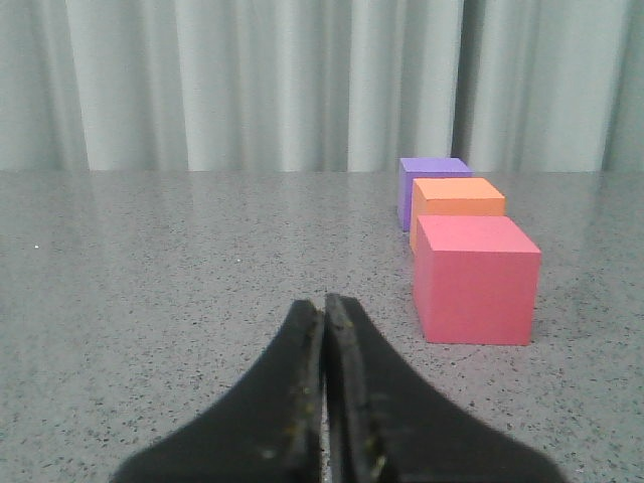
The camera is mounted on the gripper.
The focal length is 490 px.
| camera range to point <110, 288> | 14 in. |
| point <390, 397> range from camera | 3 in. |
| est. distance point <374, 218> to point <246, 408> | 17 in. |
